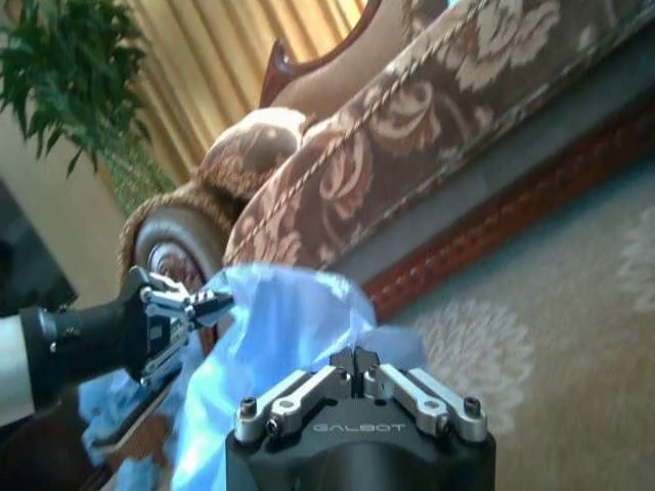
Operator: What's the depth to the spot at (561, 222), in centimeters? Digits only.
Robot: 82.4
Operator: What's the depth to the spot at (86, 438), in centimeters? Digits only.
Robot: 148.0
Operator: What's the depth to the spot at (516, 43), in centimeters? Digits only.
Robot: 61.6
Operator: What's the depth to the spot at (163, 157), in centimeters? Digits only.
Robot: 262.0
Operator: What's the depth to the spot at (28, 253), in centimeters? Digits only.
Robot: 183.9
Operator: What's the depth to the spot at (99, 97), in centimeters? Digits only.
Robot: 174.1
